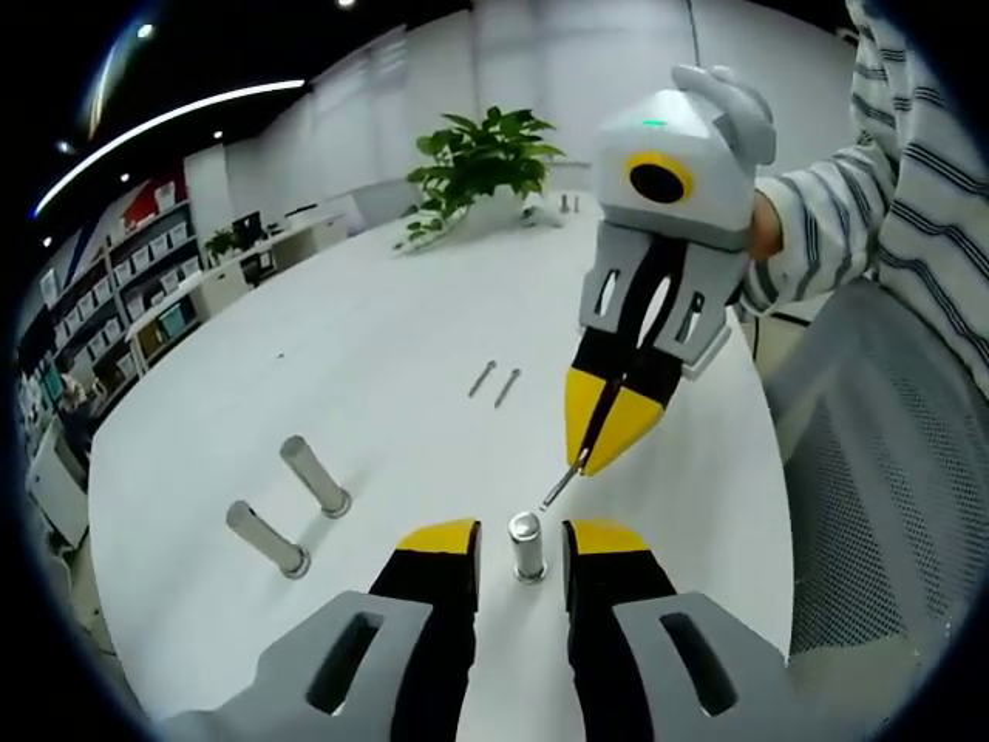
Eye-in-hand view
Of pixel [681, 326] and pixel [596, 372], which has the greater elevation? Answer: pixel [681, 326]
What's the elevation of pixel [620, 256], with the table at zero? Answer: ~5.4 inches
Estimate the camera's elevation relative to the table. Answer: ~7.3 inches
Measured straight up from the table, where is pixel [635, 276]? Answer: ~5.1 inches
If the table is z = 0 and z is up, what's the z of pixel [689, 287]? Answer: ~5.2 inches
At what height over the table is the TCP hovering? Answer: ~2.7 inches
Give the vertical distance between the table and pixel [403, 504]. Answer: ~0.0 inches
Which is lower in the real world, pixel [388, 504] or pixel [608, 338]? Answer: pixel [388, 504]
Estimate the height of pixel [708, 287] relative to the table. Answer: ~5.3 inches
